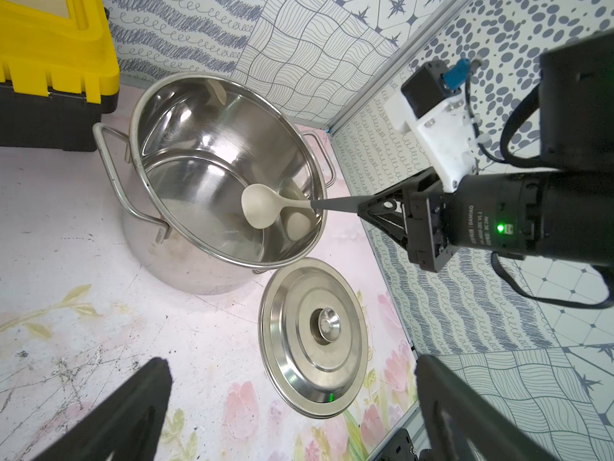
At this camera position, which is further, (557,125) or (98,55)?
(98,55)

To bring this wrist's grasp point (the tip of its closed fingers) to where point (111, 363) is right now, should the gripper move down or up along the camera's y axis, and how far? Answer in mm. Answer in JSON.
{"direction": "down", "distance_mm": 100}

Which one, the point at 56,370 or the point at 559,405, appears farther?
the point at 559,405

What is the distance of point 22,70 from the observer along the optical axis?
0.715 feet

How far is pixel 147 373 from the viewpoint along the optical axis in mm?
82

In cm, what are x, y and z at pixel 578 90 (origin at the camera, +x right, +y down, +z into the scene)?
(14.0, -6.7, 14.0)

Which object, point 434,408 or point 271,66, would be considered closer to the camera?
point 434,408

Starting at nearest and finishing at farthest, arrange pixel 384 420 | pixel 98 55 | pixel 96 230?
1. pixel 98 55
2. pixel 96 230
3. pixel 384 420

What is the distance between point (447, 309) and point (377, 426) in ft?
1.043

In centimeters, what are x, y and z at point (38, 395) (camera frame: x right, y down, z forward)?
(-27.8, 15.9, 25.3)

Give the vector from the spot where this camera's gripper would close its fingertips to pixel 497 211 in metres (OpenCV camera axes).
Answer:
(0.139, -0.061, 0.093)

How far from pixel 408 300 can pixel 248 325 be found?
1.652ft

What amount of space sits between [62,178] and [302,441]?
50.3 centimetres

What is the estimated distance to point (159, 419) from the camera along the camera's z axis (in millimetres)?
88

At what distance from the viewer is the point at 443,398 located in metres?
0.083

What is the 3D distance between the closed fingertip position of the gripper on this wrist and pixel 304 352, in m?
0.389

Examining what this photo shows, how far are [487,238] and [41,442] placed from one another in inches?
17.43

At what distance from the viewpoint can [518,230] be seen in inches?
7.24

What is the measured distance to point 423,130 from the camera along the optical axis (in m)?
0.211

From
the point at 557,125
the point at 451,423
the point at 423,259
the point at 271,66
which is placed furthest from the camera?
the point at 271,66

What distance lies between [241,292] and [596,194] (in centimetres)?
41.2

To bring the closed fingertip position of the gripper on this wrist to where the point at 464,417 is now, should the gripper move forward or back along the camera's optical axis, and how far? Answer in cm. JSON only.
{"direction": "back", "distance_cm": 2.2}

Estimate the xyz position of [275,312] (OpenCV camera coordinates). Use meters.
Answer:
(-0.057, 0.135, 0.453)

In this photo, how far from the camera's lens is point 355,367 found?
522mm

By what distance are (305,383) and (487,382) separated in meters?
0.466

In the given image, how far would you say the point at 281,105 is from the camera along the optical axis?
0.693m

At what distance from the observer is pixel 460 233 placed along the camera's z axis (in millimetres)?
213
